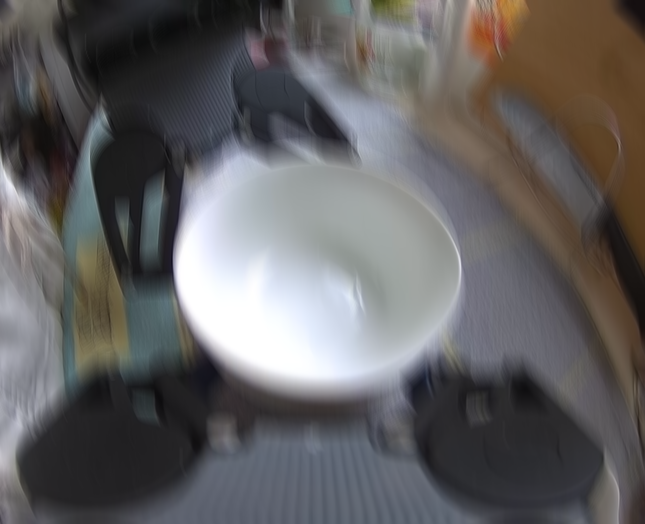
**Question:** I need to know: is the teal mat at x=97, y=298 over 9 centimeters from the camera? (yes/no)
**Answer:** Yes

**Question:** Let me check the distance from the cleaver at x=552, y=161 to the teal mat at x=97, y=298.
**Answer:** I get 41.6 centimeters.

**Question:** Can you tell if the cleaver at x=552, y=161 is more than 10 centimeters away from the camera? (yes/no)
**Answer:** Yes

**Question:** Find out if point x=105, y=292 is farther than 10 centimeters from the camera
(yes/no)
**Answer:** Yes

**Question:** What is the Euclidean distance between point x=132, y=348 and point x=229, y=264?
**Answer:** Straight line: 11.3 centimeters.

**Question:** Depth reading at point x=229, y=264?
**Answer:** Approximately 12.2 centimeters.

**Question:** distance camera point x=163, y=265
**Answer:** 14.0 centimeters, roughly.

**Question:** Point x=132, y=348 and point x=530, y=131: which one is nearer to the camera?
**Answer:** Should be point x=132, y=348.

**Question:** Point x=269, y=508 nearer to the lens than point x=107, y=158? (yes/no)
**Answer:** Yes

